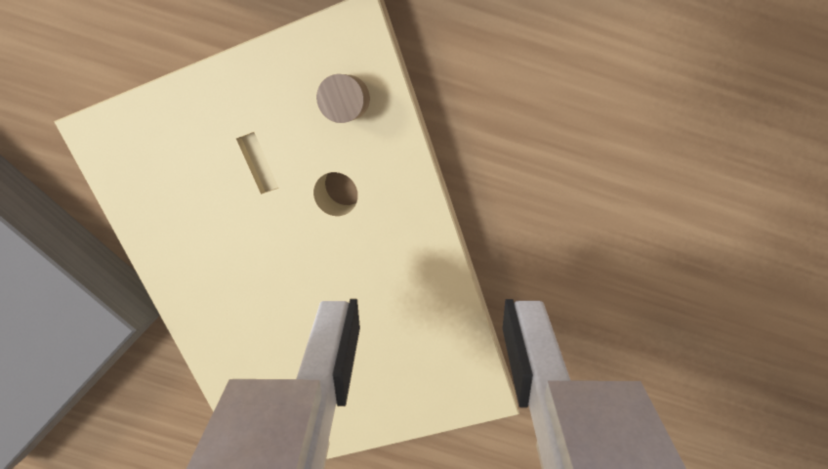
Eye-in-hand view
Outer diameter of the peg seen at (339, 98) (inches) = 0.5
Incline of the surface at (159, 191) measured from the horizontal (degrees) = 0
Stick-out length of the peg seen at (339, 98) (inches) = 0.4
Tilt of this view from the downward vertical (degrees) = 18
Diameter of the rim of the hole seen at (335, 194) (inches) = 0.6
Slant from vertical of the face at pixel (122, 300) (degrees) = 0
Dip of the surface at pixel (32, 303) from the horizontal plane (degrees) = 0
